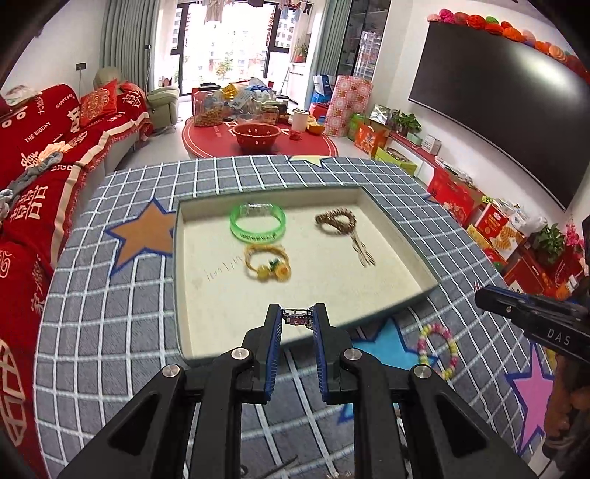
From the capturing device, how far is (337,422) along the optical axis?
15.4 centimetres

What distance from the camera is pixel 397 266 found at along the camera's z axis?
0.295 meters

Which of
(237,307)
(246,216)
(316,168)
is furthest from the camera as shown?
(316,168)

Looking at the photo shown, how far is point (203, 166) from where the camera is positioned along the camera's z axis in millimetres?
411

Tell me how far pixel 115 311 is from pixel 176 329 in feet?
0.349

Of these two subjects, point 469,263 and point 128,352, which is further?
point 469,263

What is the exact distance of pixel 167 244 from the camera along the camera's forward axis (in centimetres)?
26.0

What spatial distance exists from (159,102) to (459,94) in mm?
2785

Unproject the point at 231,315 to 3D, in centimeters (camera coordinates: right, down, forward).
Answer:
(-6.5, 6.2, 21.0)

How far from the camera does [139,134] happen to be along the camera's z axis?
1531 mm

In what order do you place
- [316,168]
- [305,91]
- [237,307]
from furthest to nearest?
[305,91]
[316,168]
[237,307]

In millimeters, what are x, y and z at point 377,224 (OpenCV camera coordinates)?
(126, -43, 346)

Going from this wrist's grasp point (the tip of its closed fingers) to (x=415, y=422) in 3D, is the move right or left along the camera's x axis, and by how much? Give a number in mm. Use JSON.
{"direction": "right", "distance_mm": 35}

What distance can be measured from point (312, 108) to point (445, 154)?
1.650 meters

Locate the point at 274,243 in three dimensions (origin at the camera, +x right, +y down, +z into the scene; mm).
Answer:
(-29, -11, 284)

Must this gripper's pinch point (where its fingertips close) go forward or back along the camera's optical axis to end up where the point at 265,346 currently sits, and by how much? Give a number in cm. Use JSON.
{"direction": "back", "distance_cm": 5.0}

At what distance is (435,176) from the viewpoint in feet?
4.744

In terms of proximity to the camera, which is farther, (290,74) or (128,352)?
(290,74)

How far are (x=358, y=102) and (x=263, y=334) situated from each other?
278.5cm

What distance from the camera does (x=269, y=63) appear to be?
336.9 centimetres

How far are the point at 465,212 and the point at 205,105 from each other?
5.956 ft

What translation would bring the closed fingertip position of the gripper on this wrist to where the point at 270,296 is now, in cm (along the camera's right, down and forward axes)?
(-2.8, 1.1, 10.1)

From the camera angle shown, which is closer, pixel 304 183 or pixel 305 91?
pixel 304 183

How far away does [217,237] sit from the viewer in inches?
10.94

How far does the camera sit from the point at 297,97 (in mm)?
3277

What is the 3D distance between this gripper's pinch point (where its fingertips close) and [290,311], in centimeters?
0.4

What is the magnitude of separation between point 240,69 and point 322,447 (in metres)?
4.945
